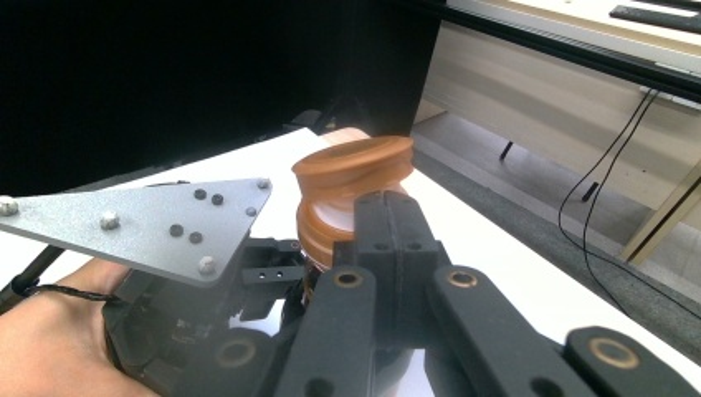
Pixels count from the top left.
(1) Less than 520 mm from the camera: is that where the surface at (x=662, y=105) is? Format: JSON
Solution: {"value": false}
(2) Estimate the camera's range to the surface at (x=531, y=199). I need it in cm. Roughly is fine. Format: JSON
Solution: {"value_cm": 163}
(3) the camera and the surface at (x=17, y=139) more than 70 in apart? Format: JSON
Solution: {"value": false}
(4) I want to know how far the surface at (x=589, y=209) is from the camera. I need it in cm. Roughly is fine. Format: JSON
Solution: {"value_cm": 159}
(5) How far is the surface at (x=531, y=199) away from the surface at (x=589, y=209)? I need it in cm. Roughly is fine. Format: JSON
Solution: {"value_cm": 25}
